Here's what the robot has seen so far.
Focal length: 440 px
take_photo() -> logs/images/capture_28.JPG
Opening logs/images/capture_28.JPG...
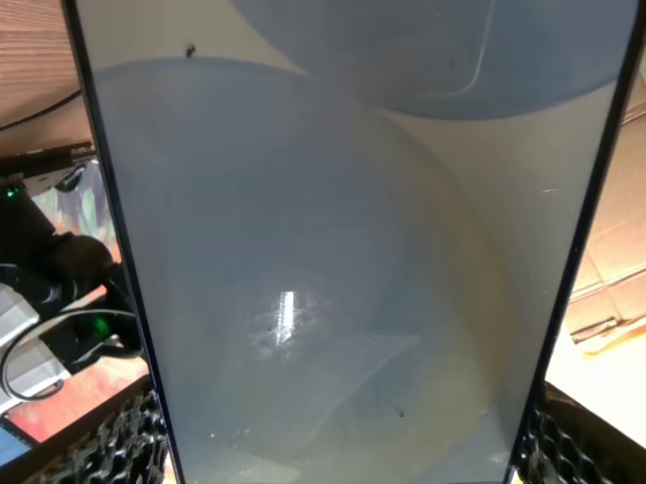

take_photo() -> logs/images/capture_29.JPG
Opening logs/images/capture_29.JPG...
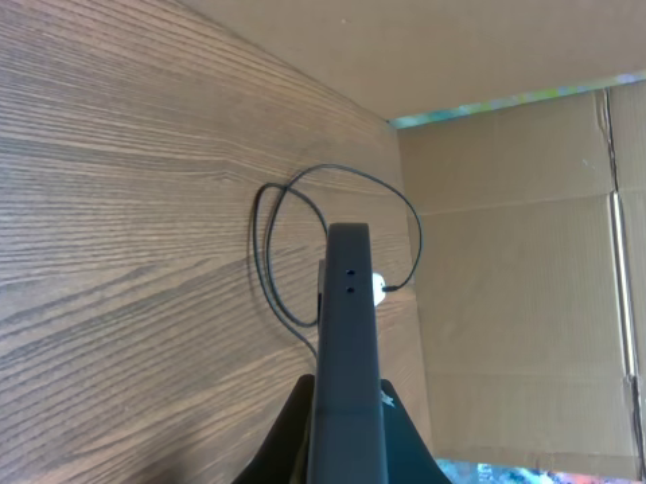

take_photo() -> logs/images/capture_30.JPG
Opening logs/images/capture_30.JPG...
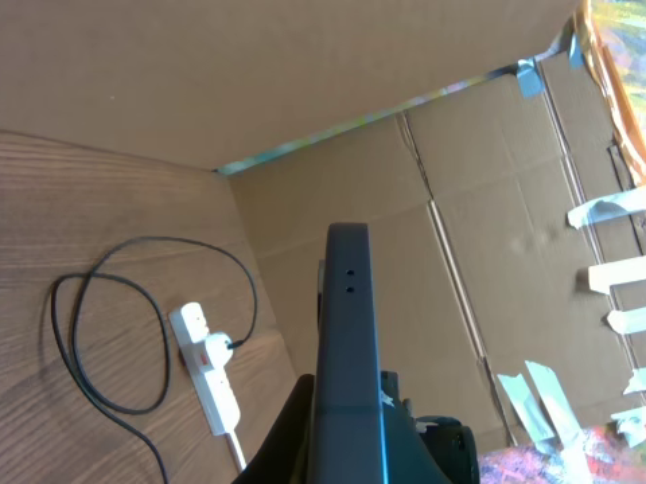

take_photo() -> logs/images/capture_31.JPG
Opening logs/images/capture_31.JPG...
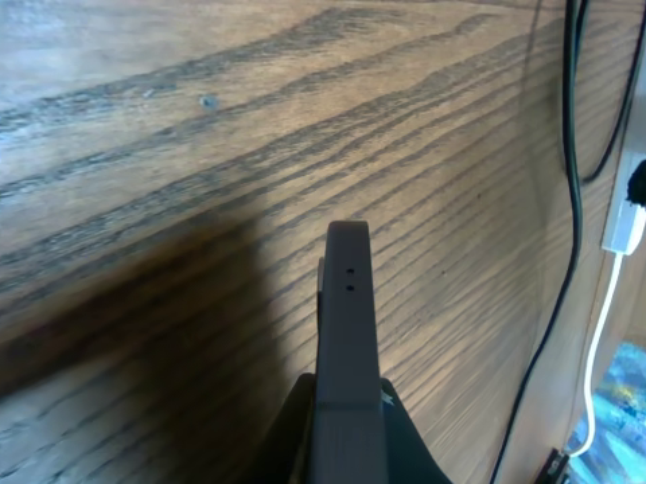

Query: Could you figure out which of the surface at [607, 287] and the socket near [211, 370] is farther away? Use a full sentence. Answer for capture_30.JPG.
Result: Between the surface at [607, 287] and the socket near [211, 370], the one lying at greater depth is the surface at [607, 287].
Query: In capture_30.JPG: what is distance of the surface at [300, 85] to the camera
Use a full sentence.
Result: The range from the camera to the surface at [300, 85] is 65.1 cm.
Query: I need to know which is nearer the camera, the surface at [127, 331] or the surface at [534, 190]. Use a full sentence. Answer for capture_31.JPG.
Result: Measured from the camera, the closer of the surface at [127, 331] and the surface at [534, 190] is the surface at [127, 331].
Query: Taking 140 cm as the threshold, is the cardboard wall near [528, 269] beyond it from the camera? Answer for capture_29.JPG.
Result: no
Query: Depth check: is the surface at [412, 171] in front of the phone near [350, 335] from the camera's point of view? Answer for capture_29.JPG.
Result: no
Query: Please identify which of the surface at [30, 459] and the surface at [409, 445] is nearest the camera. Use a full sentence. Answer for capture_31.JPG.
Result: Between the surface at [30, 459] and the surface at [409, 445], the one closer to the camera is the surface at [409, 445].
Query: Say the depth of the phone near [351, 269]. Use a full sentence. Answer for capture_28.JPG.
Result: The distance from the camera to the phone near [351, 269] is 7.3 cm.
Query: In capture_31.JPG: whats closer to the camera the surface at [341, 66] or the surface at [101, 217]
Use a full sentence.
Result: Of the surface at [341, 66] and the surface at [101, 217], nearest the camera position is the surface at [101, 217].
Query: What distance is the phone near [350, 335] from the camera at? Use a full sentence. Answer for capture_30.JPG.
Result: The scene depth at the phone near [350, 335] is 8.3 cm.
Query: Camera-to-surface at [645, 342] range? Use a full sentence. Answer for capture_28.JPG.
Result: Along the camera's viewing axis, the surface at [645, 342] is 92.8 cm out.
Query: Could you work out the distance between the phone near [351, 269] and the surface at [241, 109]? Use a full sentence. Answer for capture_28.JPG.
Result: The straight-line distance between the phone near [351, 269] and the surface at [241, 109] is 3.0 cm.
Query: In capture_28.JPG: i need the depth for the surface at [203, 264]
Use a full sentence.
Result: Along the camera's viewing axis, the surface at [203, 264] is 7.5 cm out.
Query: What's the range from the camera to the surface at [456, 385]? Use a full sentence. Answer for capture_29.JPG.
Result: The surface at [456, 385] appears at a camera distance of 100.8 cm.
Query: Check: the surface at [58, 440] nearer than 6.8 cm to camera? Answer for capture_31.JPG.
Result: no
